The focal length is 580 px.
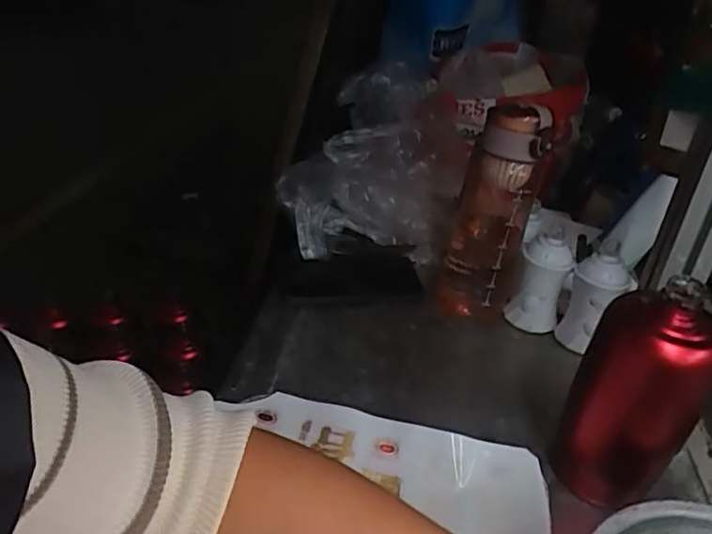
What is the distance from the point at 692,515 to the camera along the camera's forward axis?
0.396 metres

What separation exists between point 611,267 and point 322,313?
12.05 inches

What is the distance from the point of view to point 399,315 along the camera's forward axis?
65.4 centimetres

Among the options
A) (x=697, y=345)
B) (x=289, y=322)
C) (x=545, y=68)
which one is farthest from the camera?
(x=545, y=68)

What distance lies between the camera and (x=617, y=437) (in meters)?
0.424

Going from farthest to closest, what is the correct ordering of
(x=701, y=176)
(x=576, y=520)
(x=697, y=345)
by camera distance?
(x=701, y=176), (x=576, y=520), (x=697, y=345)

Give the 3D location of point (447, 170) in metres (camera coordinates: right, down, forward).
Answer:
(0.120, -0.126, 0.763)

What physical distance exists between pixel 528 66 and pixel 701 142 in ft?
1.716

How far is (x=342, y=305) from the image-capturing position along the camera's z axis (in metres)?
0.653

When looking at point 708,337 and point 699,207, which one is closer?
point 708,337

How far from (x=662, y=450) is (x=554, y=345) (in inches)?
8.82

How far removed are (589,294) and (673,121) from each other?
0.182 m

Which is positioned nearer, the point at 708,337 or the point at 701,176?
the point at 708,337

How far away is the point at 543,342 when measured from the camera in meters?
0.640

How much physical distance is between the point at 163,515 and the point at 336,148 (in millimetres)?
551

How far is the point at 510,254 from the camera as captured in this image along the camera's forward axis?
64.4cm

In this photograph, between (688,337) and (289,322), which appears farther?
(289,322)

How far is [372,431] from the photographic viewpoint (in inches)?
18.63

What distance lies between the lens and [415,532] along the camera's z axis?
0.268m

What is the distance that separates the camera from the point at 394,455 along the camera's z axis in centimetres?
46.2

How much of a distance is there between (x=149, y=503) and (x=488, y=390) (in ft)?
1.237

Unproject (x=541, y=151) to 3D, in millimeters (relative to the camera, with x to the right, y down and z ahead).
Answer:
(178, -110, 556)

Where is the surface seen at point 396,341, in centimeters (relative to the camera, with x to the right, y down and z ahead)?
(4.3, 7.9, 61.4)
